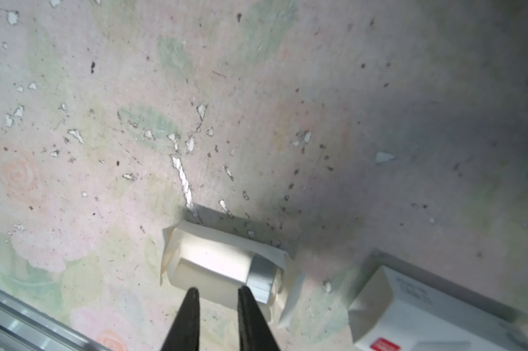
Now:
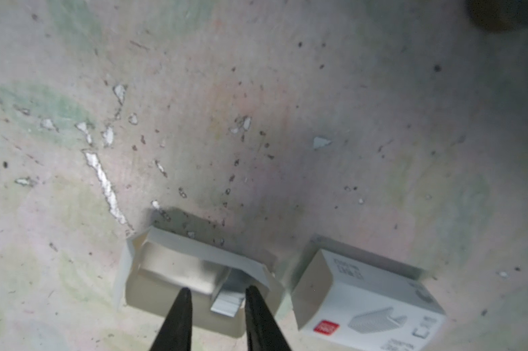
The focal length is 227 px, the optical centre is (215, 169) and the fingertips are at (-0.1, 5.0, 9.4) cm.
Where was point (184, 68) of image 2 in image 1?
[254, 90]
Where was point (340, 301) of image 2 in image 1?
[401, 322]
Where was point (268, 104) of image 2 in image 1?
[329, 120]
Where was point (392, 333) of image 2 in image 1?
out of view
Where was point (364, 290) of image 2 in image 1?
[433, 316]
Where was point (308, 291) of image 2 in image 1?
[366, 307]
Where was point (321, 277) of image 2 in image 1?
[380, 293]
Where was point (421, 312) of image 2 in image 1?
out of view
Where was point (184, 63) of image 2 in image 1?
[254, 87]
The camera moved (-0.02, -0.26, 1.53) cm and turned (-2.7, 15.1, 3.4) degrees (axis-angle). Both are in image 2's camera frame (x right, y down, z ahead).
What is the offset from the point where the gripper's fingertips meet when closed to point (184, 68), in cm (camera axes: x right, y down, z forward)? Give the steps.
In image 1: (254, 90)
Lens distortion: small
With the camera's turn undone = (254, 90) rotated by (2.7, -15.1, -3.4) degrees = (189, 78)
Parallax in y = 78 − 68 = 10 px
Pixels from centre = 78 − 169 = -91 px
Depth = (focal length × move down − pixels from centre × move ahead) ÷ parallax = (227 × (-0.26) − (-91) × 1.53) ÷ 10 = (-59.02 − (-139.23)) ÷ 10 = 80.21 ÷ 10 = 8.0 cm
Right of the camera ≈ -1.1 cm
Down from the camera ≈ -3.3 cm
From the fingertips = (right, down, depth) − fingertips = (-1.1, -3.3, 8.0) − (-0.1, 5.0, 9.4) = (-1.0, -8.3, -1.4) cm
If I closed now, would that point be between the fingertips? no
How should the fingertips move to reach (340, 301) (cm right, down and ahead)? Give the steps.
In image 1: (401, 322)
Lens distortion: small
With the camera's turn undone = (401, 322) rotated by (2.7, -15.1, -3.4) degrees = (320, 278)
Parallax in y = 278 − 301 = -23 px
Pixels from centre = 278 − 169 = 109 px
Depth = (focal length × move down − pixels from centre × move ahead) ÷ parallax = (227 × (-0.26) − 109 × 1.53) ÷ (-23) = (-59.02 − 166.77) ÷ (-23) = -225.79 ÷ (-23) = 9.8 cm
Right of the camera ≈ 5.4 cm
Down from the camera ≈ 5.3 cm
From the fingertips = (right, down, depth) − fingertips = (5.4, 5.3, 9.8) − (-0.1, 5.0, 9.4) = (5.5, 0.3, 0.4) cm
If I closed now, would that point be between the fingertips? no
